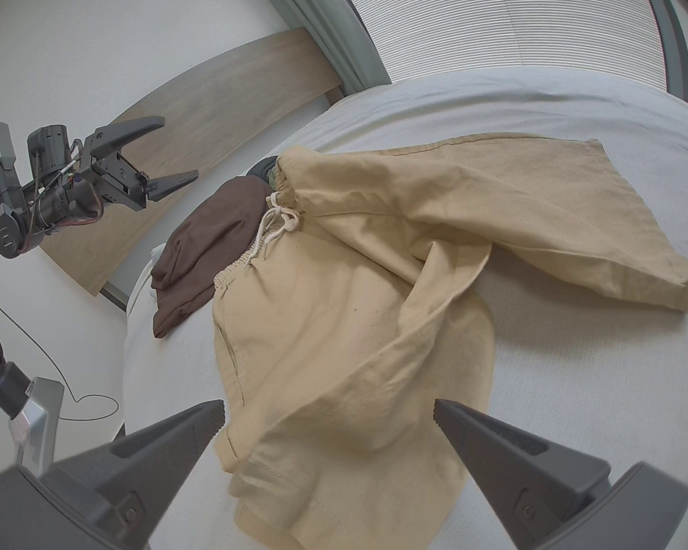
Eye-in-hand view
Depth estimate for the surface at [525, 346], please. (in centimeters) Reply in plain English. From where the picture was taken, the surface at [525, 346] is about 10 cm away.
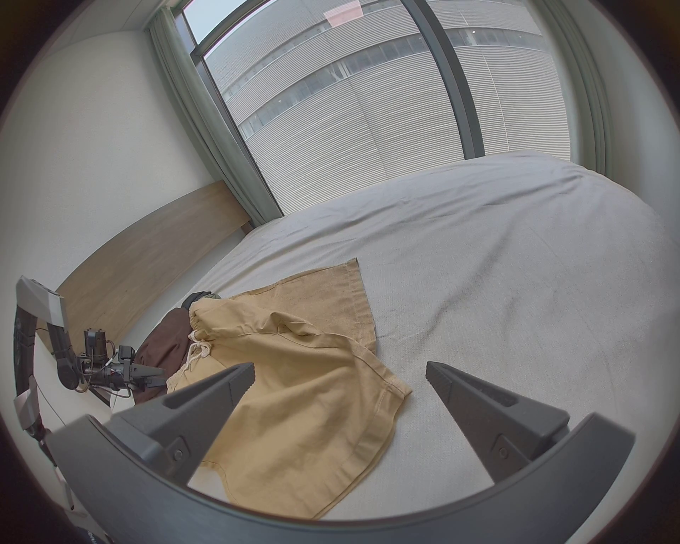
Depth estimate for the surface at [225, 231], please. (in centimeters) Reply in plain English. From where the picture was taken, the surface at [225, 231] is about 114 cm away.
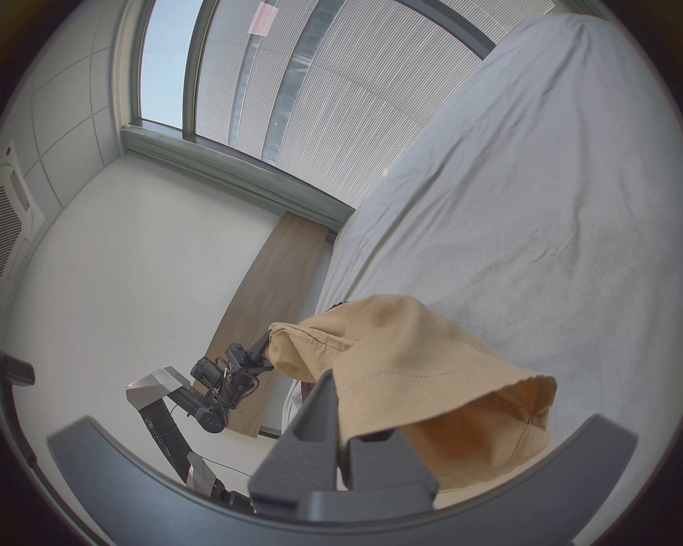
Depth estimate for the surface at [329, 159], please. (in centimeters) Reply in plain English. From where the picture was taken, the surface at [329, 159] is about 117 cm away.
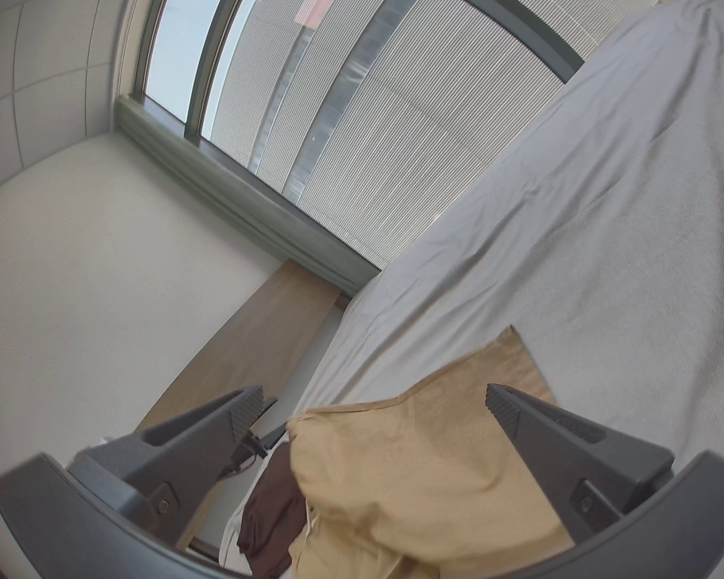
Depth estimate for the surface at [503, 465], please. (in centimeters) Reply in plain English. From where the picture was taken, the surface at [503, 465] is about 17 cm away.
